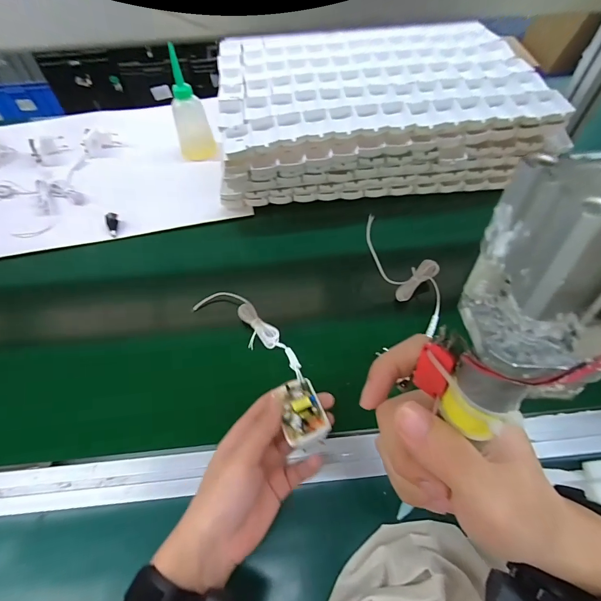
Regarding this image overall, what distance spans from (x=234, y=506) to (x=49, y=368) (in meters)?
0.607

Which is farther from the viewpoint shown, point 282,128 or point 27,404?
point 27,404

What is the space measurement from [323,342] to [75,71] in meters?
2.616

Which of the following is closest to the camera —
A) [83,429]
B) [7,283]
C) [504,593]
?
[504,593]

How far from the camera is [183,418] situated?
618mm

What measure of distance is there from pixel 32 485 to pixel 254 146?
473 mm

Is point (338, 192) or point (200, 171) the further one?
point (200, 171)

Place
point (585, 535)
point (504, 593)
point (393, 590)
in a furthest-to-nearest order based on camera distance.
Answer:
point (393, 590), point (504, 593), point (585, 535)

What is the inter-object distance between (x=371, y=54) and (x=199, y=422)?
740mm

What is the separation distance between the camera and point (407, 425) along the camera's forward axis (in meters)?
0.153

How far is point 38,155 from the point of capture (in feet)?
2.183

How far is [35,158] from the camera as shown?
2.185 feet

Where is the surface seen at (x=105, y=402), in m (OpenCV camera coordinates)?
(-0.426, 0.223, 0.760)

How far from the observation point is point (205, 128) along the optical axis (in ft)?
2.136

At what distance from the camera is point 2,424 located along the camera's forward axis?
23.92 inches

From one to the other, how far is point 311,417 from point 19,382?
622 mm

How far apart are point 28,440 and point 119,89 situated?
228.5 centimetres

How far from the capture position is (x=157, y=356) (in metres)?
0.614

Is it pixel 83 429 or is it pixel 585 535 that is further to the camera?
pixel 83 429

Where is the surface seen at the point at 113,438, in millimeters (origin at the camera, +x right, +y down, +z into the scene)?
(-408, 301, 759)

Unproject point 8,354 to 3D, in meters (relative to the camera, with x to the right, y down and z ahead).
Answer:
(-0.522, 0.096, 0.623)

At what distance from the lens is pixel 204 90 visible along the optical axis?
743mm

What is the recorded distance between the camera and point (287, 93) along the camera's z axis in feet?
1.837
